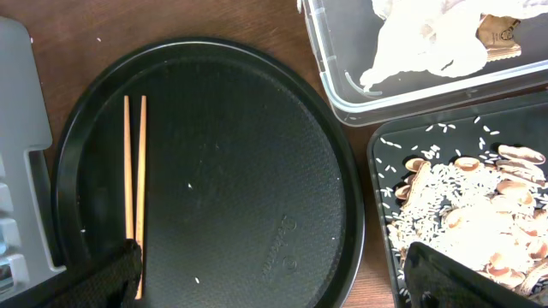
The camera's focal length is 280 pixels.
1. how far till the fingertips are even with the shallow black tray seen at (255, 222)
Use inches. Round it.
6 inches
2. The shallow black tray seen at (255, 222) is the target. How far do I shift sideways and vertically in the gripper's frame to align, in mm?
18 millimetres to the left and 117 millimetres down
